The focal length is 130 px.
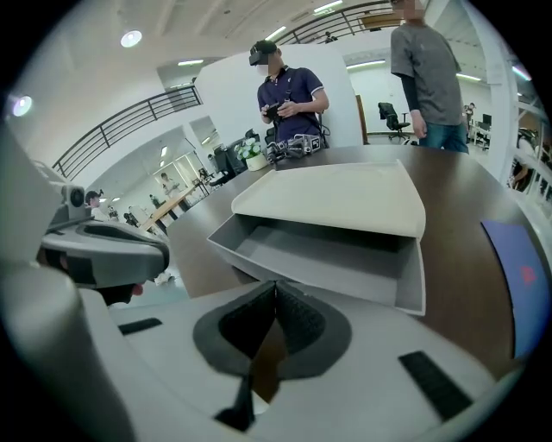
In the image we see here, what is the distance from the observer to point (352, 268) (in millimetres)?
136

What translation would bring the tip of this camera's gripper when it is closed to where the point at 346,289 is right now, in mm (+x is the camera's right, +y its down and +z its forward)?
(84, 24, 15)

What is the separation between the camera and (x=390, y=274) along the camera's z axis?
4.31 inches

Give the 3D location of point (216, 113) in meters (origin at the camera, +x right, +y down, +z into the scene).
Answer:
(-1.752, -3.077, 2.964)

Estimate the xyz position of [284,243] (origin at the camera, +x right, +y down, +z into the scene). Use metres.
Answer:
(0.013, 0.039, 0.208)

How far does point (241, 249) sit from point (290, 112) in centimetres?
82.3

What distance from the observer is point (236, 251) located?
0.23 metres

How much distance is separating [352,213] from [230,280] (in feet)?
0.64

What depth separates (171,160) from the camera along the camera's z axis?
349.9 cm

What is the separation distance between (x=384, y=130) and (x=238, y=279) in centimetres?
535.7

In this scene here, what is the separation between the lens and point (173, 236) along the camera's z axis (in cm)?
42.7

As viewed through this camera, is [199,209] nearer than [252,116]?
Yes

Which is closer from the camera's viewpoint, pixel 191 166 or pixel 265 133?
pixel 265 133

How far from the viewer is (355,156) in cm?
41.3

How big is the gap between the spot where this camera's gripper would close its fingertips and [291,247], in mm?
95

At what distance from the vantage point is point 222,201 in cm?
51.2

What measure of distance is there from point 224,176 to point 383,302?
3319 millimetres

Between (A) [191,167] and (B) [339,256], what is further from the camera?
(A) [191,167]

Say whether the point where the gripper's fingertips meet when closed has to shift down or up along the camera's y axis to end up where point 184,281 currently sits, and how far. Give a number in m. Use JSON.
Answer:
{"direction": "down", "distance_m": 0.077}

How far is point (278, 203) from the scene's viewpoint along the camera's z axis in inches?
7.00

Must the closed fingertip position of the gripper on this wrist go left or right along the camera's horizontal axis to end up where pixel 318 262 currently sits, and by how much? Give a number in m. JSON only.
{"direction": "right", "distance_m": 0.062}

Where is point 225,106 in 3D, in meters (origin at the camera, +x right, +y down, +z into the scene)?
(-1.341, -2.979, 2.669)

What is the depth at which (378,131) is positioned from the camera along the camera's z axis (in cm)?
309.9

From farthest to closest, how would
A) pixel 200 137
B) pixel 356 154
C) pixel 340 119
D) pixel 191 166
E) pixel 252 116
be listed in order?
pixel 191 166, pixel 200 137, pixel 252 116, pixel 340 119, pixel 356 154

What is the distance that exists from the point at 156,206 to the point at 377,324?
18.526 ft

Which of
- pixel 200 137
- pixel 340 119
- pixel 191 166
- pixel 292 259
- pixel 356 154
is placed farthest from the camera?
pixel 191 166

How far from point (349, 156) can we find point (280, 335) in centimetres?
55.8
